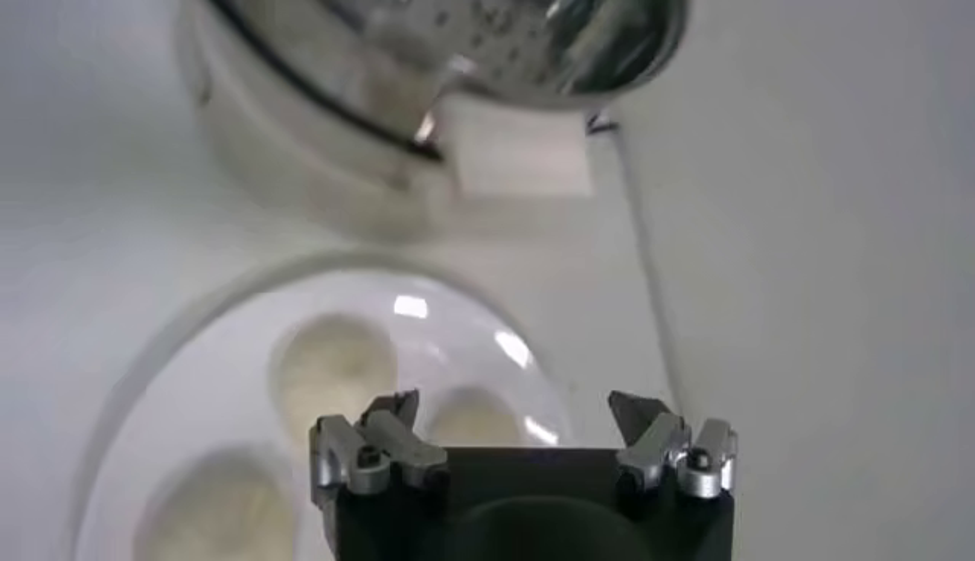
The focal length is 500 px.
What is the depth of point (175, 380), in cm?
29.4
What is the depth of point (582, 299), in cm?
44.5
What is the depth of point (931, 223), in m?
0.363
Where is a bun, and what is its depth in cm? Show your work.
Position in the image: (476, 419)
Edges: (434, 416), (514, 416)
Size in the image = 514 - 434 = 80 px
Physical size ≈ 6.3 cm
Distance = focal length · physical size / size in the image = 500 · 6.3 / 80 = 39.4 cm
